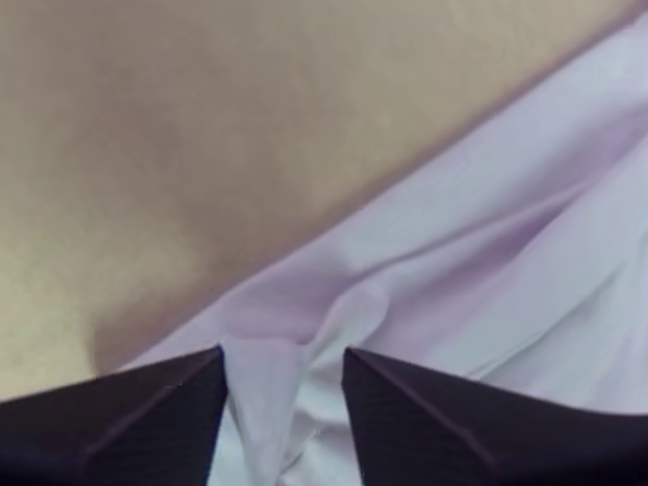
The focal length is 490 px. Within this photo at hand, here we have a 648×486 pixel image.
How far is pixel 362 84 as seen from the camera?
195 mm

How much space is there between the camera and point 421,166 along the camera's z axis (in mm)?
197

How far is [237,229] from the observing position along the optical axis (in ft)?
0.53

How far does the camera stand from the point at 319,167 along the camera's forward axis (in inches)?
7.03

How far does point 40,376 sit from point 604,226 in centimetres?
25.0

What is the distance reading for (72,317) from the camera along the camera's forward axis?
0.14 meters

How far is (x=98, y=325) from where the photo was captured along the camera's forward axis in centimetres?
13.8

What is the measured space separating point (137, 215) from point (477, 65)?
0.582 ft

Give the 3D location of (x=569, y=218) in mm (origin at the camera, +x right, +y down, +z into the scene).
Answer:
(116, -11, 209)

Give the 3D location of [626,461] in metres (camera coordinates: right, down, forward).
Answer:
(0.032, 0.023, 0.040)

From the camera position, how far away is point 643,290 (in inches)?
9.13

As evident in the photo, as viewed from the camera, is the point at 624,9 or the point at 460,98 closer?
the point at 460,98

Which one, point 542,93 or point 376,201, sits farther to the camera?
point 542,93

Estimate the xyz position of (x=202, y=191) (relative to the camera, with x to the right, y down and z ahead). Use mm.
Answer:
(-41, -17, 160)

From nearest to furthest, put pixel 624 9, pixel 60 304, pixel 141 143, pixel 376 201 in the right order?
1. pixel 60 304
2. pixel 141 143
3. pixel 376 201
4. pixel 624 9

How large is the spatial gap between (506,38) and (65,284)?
0.807 ft

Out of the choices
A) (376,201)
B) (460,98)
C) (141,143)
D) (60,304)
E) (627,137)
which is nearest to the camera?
(60,304)

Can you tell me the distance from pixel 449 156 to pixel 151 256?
12.7cm

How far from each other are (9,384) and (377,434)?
0.11m

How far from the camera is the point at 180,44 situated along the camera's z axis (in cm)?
16.7

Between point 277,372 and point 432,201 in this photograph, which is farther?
point 432,201

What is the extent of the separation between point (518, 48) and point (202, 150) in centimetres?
19.0

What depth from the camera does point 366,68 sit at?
19.8 cm
